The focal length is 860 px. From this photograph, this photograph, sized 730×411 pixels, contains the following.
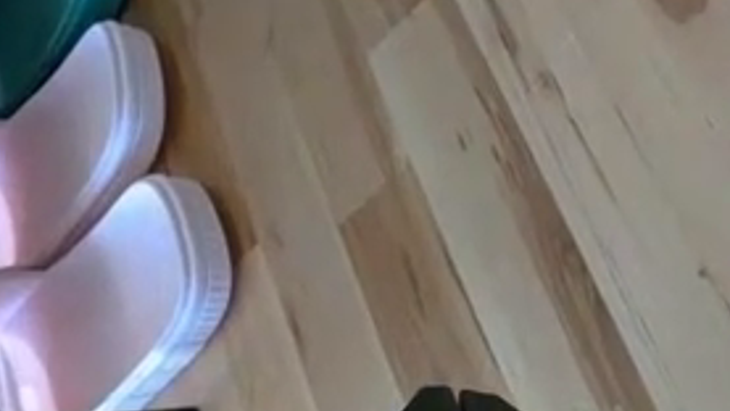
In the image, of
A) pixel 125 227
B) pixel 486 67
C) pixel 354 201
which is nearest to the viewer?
pixel 486 67

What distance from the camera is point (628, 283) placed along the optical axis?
250 mm

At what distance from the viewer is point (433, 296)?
0.991 feet

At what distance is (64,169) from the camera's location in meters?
0.44

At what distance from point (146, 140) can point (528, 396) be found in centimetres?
23.1

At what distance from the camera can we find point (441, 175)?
0.30 metres

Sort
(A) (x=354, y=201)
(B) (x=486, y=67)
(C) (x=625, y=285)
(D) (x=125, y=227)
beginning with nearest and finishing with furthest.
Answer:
1. (C) (x=625, y=285)
2. (B) (x=486, y=67)
3. (A) (x=354, y=201)
4. (D) (x=125, y=227)

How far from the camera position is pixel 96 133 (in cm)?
42.2

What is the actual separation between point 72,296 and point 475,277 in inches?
9.43

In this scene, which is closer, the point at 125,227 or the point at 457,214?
the point at 457,214

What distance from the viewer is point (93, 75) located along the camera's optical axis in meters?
0.43

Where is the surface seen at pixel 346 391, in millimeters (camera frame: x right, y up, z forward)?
(-7, -72, 328)

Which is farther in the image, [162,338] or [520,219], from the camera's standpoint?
[162,338]

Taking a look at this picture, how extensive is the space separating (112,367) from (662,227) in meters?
0.28

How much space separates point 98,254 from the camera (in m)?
0.42

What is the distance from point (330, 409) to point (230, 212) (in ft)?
0.35

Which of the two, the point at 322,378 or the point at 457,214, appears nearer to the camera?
the point at 457,214

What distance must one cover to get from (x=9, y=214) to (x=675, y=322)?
37.9cm

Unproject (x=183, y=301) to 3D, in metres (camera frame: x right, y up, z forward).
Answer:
(-0.078, -0.042, 0.367)

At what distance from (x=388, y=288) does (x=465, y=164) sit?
55 mm

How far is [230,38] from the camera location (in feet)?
1.32

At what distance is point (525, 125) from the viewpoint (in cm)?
28.2

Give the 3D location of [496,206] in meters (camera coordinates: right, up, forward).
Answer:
(0.044, -0.001, 0.286)
